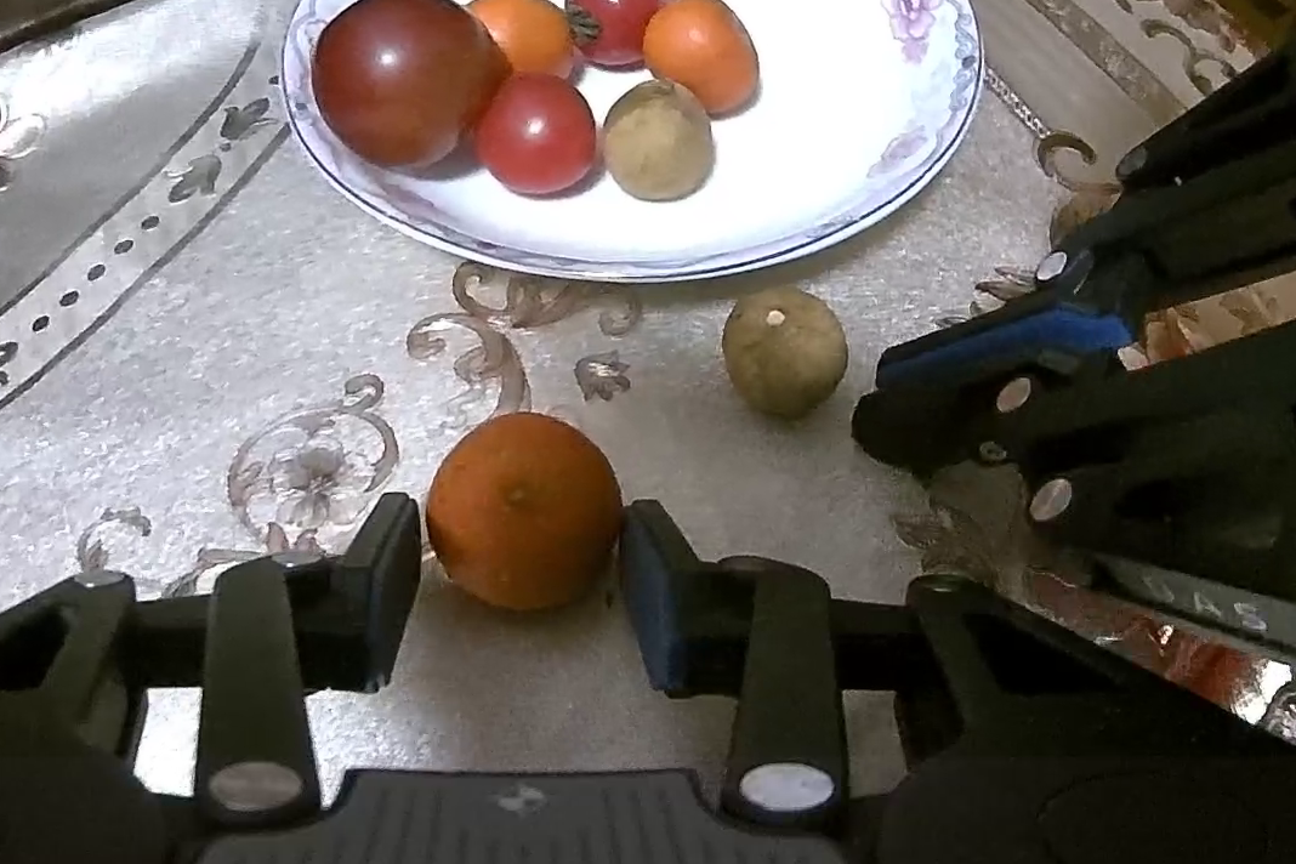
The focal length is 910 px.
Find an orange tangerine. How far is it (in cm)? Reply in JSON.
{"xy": [524, 529], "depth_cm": 14.3}
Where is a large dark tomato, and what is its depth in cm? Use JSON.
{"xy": [405, 74], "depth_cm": 19.1}
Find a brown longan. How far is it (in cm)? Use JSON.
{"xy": [658, 141], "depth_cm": 19.7}
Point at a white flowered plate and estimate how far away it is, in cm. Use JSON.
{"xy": [913, 147], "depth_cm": 18.7}
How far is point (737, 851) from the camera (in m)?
0.05
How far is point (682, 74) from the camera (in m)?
0.21
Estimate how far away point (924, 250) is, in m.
0.20
